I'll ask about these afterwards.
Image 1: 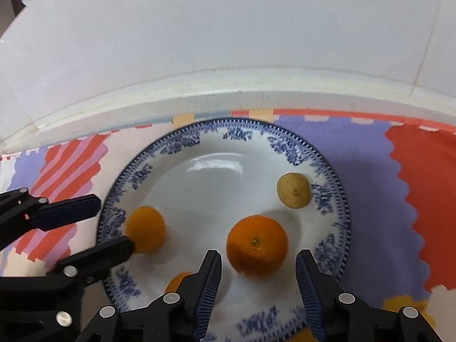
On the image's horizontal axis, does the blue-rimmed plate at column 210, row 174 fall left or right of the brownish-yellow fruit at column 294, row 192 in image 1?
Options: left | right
left
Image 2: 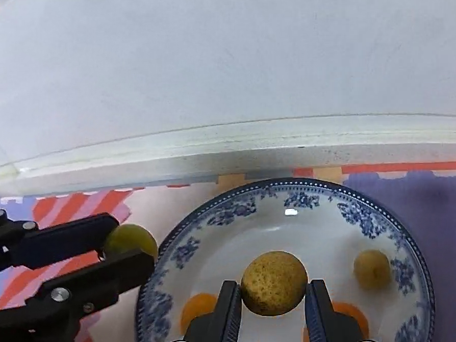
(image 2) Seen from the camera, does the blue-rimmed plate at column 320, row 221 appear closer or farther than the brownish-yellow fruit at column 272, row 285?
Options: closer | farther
farther
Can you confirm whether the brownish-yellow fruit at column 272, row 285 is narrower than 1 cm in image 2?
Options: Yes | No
No
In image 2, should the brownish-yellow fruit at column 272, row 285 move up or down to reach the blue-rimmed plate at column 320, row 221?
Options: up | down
up
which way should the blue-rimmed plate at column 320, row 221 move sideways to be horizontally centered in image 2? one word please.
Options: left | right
left
